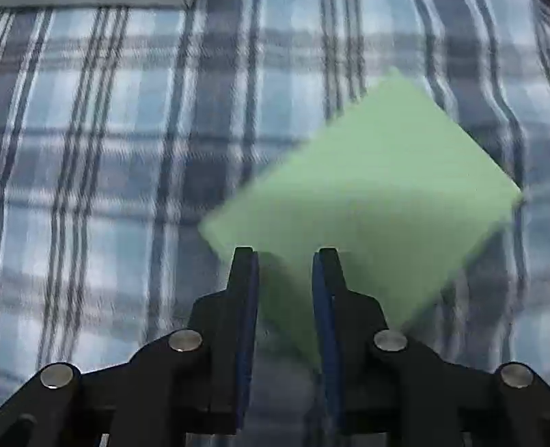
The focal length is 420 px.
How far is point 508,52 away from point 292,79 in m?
0.10

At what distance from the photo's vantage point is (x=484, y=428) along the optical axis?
2.71 inches

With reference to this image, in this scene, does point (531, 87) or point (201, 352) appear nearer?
point (201, 352)

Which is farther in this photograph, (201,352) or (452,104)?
(452,104)

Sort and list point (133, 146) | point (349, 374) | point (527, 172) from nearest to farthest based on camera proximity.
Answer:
point (349, 374) < point (527, 172) < point (133, 146)

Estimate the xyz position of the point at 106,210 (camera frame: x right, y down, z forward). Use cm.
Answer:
(-6.3, -0.3, 14.8)

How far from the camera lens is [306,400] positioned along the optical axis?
13.7 cm

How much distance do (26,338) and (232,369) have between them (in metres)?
0.11

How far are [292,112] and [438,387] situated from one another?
111 mm

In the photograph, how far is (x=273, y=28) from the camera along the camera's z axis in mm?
153

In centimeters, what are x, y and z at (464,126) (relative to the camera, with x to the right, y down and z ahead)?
(7.1, -3.4, 14.2)

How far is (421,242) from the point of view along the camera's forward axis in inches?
5.38

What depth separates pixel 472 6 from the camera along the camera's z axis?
0.15m

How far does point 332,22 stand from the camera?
6.02 inches

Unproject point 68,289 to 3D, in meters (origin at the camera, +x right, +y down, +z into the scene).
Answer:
(-0.078, 0.028, 0.146)

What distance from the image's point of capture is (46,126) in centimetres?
15.4

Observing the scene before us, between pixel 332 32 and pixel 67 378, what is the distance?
0.484 ft

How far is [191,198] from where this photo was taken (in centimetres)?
14.8

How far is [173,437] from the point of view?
0.06 m

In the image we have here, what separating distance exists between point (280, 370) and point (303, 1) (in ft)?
0.47

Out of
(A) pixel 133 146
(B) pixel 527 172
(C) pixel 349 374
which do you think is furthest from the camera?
(A) pixel 133 146

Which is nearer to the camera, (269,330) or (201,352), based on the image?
(201,352)

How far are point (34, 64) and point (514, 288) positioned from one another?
220mm
